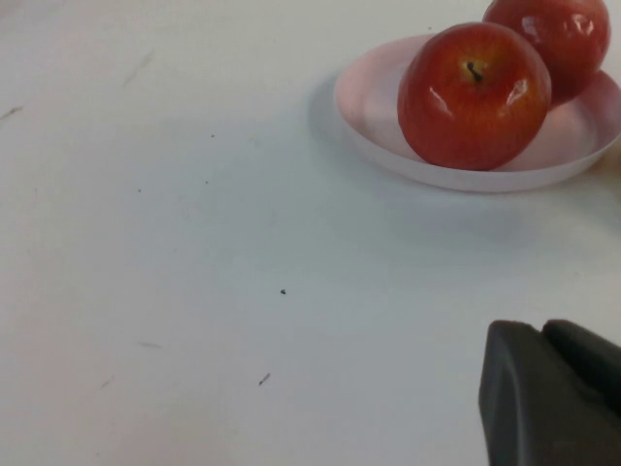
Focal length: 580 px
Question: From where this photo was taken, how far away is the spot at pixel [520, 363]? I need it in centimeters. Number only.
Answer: 9.2

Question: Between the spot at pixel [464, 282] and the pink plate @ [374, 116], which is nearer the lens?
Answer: spot at pixel [464, 282]

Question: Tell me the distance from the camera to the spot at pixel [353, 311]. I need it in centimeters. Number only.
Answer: 28.3

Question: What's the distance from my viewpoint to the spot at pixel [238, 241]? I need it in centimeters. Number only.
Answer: 32.6

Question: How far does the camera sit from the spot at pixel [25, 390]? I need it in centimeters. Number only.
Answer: 26.3

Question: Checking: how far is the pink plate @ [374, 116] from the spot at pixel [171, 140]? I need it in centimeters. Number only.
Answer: 14.2

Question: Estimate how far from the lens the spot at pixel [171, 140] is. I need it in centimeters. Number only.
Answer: 40.9

